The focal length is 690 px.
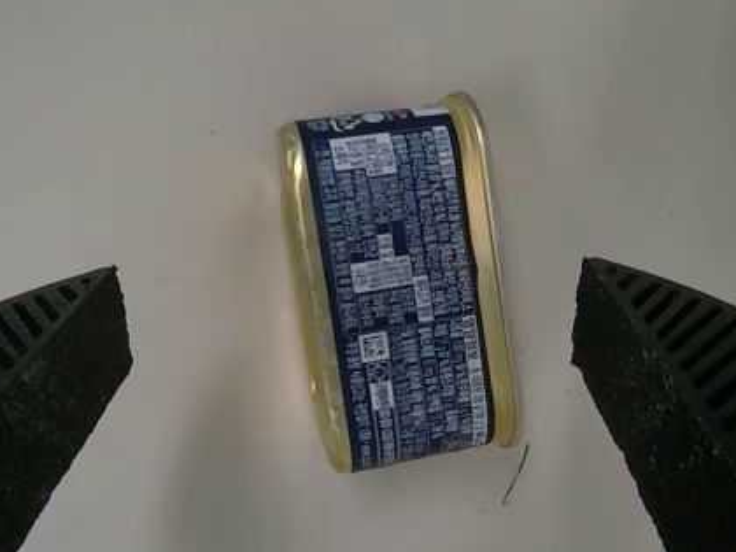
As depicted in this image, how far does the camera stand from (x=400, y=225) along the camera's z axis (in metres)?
0.182

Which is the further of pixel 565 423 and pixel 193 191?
pixel 565 423

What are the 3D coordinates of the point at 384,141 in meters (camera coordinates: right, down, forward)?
(0.004, -0.036, 0.183)

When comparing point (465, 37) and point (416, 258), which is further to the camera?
point (465, 37)

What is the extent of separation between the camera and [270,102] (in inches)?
8.66

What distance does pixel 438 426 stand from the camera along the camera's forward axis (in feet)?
0.613

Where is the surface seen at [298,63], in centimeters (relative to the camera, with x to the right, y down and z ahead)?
(-2.2, -6.7, 22.1)

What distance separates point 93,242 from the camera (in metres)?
0.210

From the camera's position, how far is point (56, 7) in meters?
0.204

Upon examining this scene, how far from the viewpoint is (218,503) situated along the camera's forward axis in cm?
22.4

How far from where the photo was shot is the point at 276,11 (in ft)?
0.717

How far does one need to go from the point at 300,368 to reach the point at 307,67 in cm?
9.7

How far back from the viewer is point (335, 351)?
7.08 inches

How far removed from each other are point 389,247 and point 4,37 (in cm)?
12.8

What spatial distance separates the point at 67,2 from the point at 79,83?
23 millimetres

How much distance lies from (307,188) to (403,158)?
0.027m

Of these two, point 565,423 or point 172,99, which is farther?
point 565,423

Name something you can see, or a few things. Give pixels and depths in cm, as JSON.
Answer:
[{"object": "can", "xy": [402, 288], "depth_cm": 18.2}]
